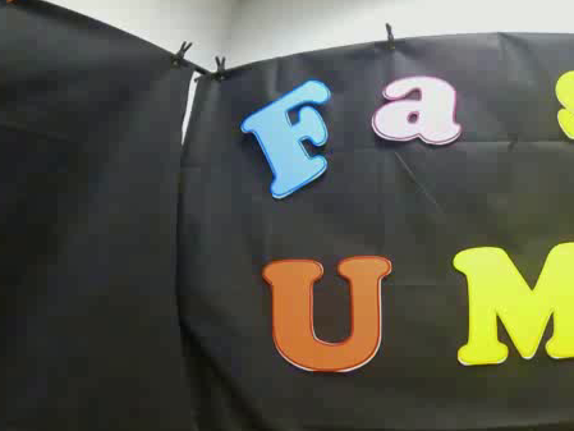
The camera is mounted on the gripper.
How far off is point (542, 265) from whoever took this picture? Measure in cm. Looks like 77.3 cm.
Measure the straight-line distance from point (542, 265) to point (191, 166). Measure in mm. 962 mm or so.
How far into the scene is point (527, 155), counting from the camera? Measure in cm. The camera is 84.5 cm from point (527, 155).
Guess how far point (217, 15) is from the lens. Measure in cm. Maybe 185.8 cm.
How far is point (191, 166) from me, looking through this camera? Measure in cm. Close to 114.4 cm.
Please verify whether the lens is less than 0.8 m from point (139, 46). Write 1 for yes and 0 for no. 0
